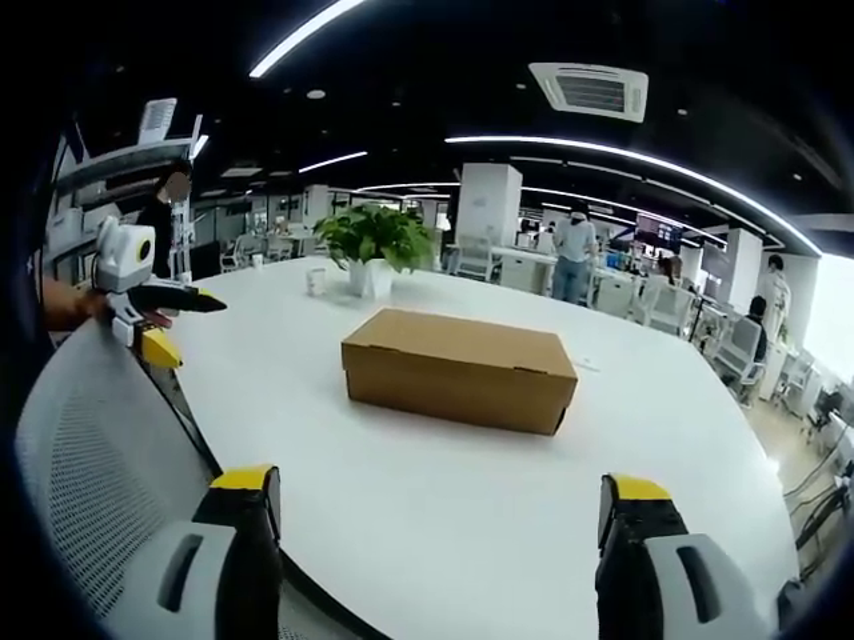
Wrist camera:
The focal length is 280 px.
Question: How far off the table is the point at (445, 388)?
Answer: approx. 4.8 cm

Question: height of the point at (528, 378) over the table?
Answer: approx. 8.1 cm

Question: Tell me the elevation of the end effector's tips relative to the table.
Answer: approx. 13.6 cm

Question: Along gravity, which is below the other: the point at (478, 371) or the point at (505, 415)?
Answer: the point at (505, 415)

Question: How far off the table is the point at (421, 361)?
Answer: approx. 8.0 cm

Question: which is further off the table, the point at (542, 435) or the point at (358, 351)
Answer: the point at (358, 351)

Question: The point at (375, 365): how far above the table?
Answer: approx. 6.4 cm

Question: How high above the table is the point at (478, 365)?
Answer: approx. 8.8 cm

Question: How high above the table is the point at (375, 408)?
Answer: approx. 0.0 cm

